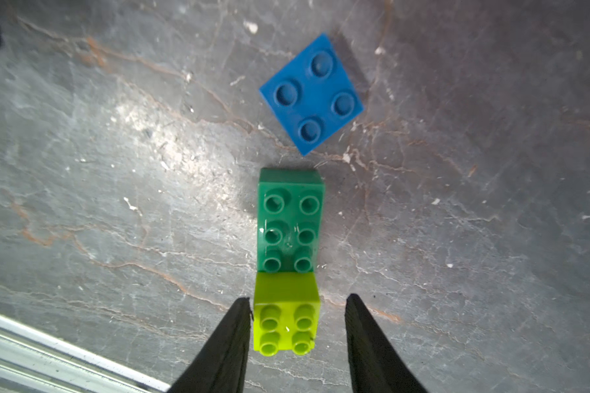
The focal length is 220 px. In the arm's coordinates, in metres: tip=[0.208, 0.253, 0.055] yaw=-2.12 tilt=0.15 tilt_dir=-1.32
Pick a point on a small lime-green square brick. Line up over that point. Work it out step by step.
Small lime-green square brick: pixel (286, 291)
Where the gripper would land: (295, 303)
Gap right in the picture ≈ -0.004 m
Gap up in the picture ≈ 0.002 m
Picture right, in the arm's axes = (cos(yaw), sin(yaw)) = (cos(-2.12), sin(-2.12)) = (-0.522, -0.853)
Picture up, in the arm's axes = (-sin(yaw), cos(yaw)) = (0.853, -0.522)
Move = gap right × picture right + gap up × picture up = -0.004 × (-0.522, -0.853) + 0.002 × (0.853, -0.522) = (0.004, 0.002) m
Goal = tip + move = (0.208, 0.253) + (0.004, 0.002) = (0.212, 0.255) m
Distance to move = √(0.004² + 0.002²) = 0.004 m
Lined up already (within 0.02 m)? 0.004 < 0.02, so yes
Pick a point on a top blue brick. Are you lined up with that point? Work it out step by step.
Top blue brick: pixel (310, 96)
Where the gripper would land: (295, 303)
Gap right in the picture ≈ 0.007 m
Gap up in the picture ≈ 0.083 m
Picture right, in the arm's axes = (cos(yaw), sin(yaw)) = (cos(-2.12), sin(-2.12)) = (-0.522, -0.853)
Picture up, in the arm's axes = (-sin(yaw), cos(yaw)) = (0.853, -0.522)
Move = gap right × picture right + gap up × picture up = 0.007 × (-0.522, -0.853) + 0.083 × (0.853, -0.522) = (0.067, -0.049) m
Goal = tip + move = (0.208, 0.253) + (0.067, -0.049) = (0.275, 0.204) m
Distance to move = √(0.067² + (-0.049)²) = 0.083 m
Lined up (within 0.02 m)? 0.083 ≥ 0.02, so no
